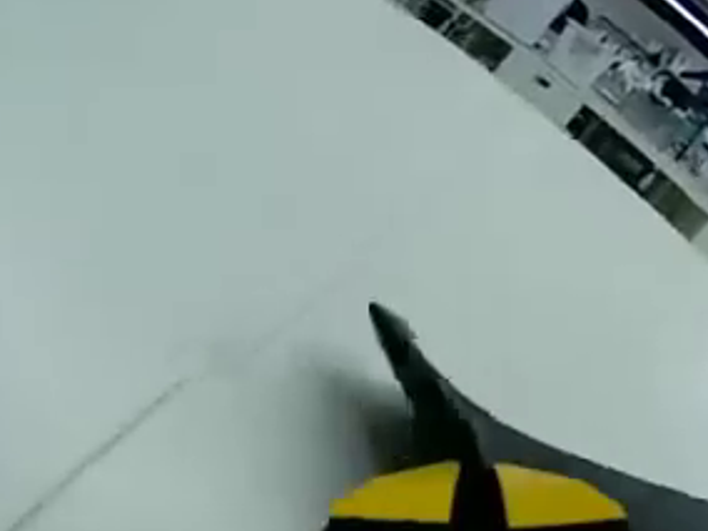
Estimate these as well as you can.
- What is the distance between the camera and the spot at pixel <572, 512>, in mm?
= 84
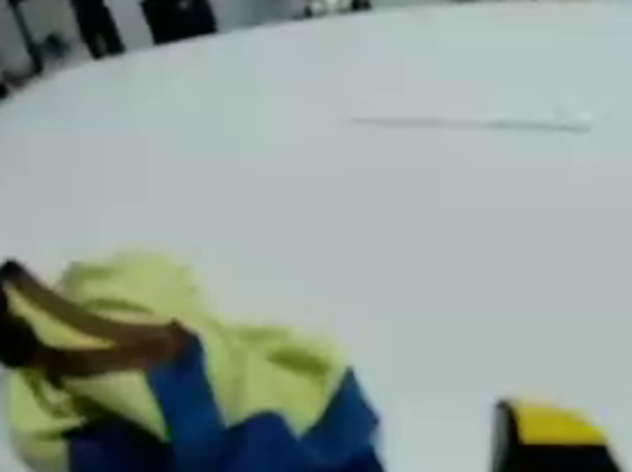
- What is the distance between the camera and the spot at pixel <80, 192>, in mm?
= 586
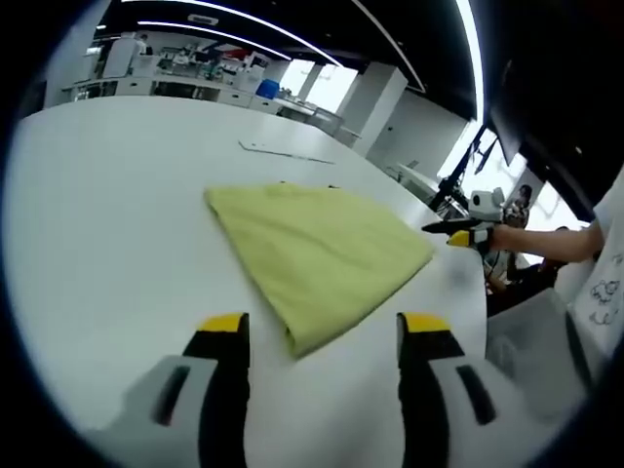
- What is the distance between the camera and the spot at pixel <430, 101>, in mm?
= 3994
